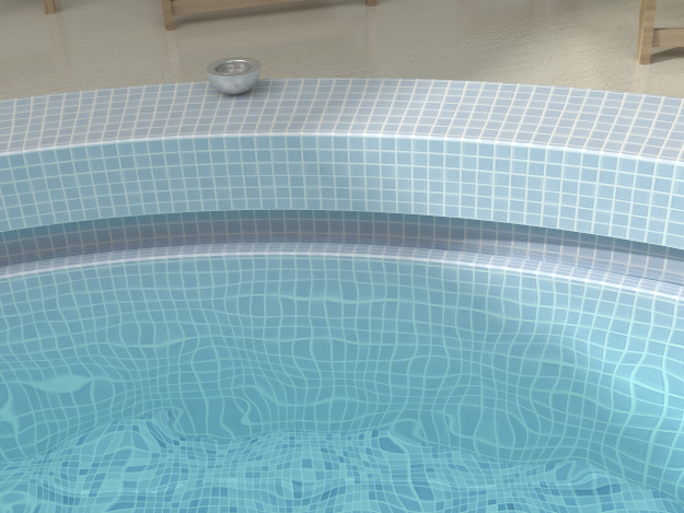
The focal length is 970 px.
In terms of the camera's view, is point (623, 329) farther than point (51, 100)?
No

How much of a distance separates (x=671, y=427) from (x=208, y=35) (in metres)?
1.97

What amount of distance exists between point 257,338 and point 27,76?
130 cm

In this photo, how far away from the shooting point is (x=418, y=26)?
3.13 metres

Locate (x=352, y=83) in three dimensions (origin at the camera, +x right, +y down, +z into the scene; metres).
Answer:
(0.03, -0.45, 2.52)

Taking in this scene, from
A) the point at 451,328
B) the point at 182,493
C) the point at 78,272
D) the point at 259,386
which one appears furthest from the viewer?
the point at 78,272

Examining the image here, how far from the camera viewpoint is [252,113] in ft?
7.85

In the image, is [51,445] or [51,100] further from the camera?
[51,100]

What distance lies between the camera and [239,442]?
73.7 inches

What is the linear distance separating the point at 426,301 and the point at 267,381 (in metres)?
0.45

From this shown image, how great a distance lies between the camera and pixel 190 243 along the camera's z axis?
2.53 m

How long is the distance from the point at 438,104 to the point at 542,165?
1.10 ft

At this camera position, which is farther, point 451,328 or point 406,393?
point 451,328

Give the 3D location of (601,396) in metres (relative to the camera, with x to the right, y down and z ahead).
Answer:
(0.52, 0.28, 1.95)

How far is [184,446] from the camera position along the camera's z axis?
1.87 metres

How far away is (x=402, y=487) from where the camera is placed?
1754 millimetres

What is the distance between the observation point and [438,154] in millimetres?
2245

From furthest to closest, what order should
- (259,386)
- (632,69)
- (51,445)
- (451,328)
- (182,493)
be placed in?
(632,69) > (451,328) > (259,386) > (51,445) > (182,493)

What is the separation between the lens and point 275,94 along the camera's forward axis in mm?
2487

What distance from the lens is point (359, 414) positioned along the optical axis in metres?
1.93

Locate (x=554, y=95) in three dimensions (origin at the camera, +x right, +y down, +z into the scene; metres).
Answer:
(0.52, -0.39, 2.39)

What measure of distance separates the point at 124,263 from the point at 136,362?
0.43 m

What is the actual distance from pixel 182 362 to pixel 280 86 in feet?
2.69
